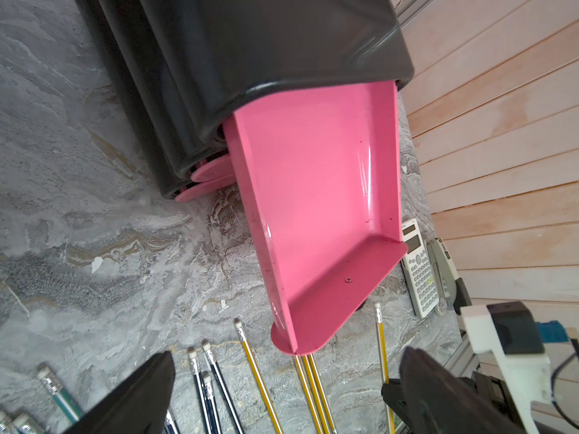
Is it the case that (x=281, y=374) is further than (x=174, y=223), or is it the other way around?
(x=281, y=374)

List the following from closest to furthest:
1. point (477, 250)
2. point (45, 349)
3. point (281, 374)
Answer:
point (45, 349) → point (281, 374) → point (477, 250)

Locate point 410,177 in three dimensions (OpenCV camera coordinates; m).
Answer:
(0.268, -0.081, 0.541)

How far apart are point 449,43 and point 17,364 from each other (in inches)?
31.27

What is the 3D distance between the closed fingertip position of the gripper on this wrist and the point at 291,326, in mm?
70

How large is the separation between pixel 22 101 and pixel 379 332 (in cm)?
48.3

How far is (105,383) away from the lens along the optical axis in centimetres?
19.1

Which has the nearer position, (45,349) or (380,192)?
(45,349)

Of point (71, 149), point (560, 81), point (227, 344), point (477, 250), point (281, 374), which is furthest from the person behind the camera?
point (477, 250)

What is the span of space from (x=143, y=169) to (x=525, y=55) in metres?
0.66

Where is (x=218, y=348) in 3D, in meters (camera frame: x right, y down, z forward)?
(-0.072, 0.127, 0.246)

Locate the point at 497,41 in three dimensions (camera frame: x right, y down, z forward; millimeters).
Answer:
(405, -320, 481)

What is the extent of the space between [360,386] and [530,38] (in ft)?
2.09

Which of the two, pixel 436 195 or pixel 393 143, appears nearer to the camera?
pixel 393 143

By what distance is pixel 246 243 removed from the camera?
28.5 centimetres

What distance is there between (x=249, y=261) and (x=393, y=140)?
193mm

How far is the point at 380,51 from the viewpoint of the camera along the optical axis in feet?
0.55

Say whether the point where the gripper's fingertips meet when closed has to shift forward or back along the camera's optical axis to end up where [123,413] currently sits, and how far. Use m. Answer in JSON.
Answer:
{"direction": "back", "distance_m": 0.028}

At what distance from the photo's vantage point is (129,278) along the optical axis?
21.3 cm

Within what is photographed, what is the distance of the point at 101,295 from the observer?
20.0 centimetres

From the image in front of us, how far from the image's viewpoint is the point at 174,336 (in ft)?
0.74

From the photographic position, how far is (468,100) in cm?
52.9

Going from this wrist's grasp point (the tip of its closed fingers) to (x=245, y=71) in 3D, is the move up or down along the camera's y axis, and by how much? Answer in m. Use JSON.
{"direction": "up", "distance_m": 0.112}

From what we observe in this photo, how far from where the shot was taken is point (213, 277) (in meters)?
0.26

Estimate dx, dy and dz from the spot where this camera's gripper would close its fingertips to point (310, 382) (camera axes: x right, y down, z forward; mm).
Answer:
(27, 140, 203)

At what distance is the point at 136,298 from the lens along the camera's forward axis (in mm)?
214

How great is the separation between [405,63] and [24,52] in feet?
1.01
